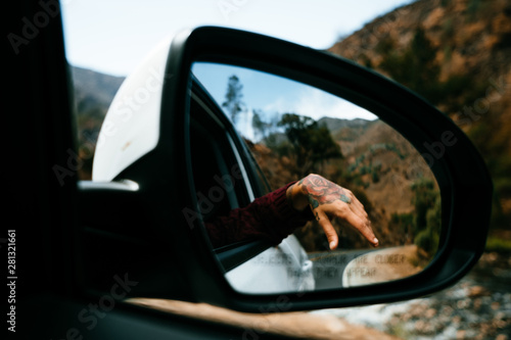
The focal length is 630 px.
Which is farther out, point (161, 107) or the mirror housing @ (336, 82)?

The mirror housing @ (336, 82).

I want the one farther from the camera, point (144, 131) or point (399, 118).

Point (399, 118).

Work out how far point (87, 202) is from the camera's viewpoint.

Around 26.3 cm.

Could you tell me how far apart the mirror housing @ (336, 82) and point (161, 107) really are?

Around 14.5 cm.

